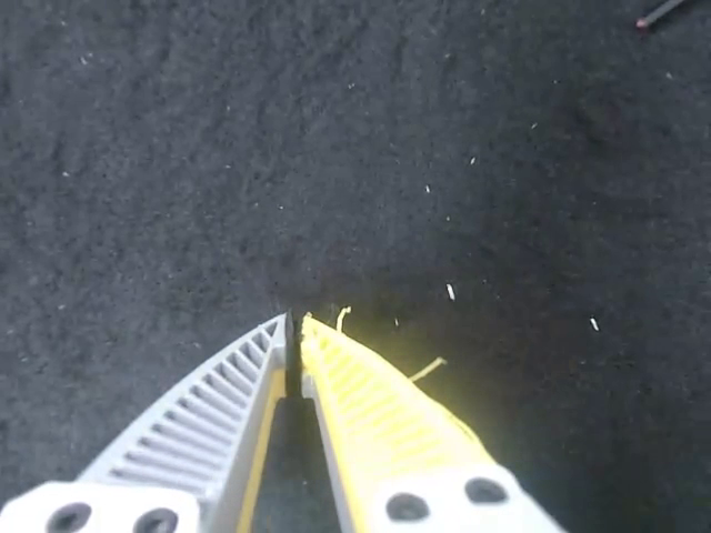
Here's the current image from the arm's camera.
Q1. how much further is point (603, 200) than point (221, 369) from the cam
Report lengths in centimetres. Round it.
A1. 3 cm

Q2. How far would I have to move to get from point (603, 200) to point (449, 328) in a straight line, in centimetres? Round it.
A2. 6 cm

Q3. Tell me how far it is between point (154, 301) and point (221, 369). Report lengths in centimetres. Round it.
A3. 4 cm

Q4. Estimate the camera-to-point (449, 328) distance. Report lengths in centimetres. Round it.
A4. 14 cm

